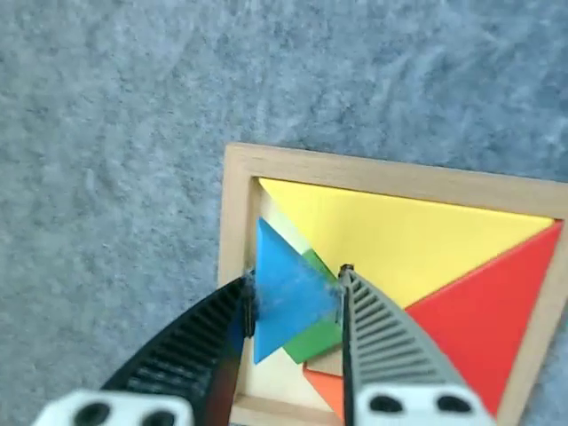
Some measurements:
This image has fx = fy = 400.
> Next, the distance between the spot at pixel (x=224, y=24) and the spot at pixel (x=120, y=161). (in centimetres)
about 6.3 centimetres
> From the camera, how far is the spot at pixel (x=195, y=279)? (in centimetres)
about 16.4 centimetres
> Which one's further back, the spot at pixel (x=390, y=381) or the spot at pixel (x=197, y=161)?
the spot at pixel (x=197, y=161)
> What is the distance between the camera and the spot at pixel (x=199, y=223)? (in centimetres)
about 15.5 centimetres
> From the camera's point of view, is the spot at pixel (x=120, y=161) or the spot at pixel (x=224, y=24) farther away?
the spot at pixel (x=120, y=161)
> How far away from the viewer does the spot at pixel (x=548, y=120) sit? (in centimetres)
about 12.3 centimetres
